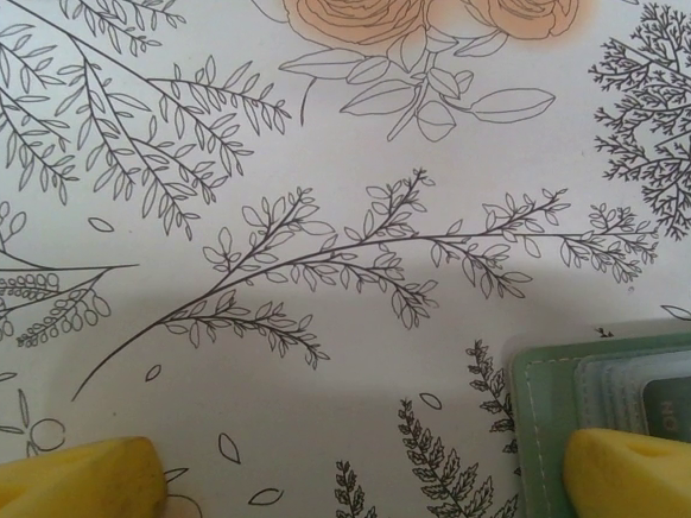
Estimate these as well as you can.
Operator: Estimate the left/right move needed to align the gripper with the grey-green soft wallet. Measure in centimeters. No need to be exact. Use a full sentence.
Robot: The left/right gap between the gripper fingers and the grey-green soft wallet measures 4 cm right.
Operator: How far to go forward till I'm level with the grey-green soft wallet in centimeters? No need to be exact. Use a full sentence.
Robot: Ignoring sideways offset, the grey-green soft wallet is ahead of the fingertips along the approach axis by 1 cm.
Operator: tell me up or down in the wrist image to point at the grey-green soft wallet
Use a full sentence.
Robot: To line up on the grey-green soft wallet, the camera view shows the gripper should go up.
